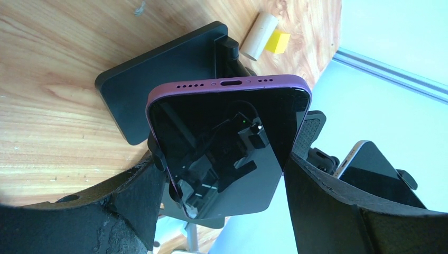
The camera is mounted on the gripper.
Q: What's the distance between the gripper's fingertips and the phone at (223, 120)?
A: My estimate: 0.046 m.
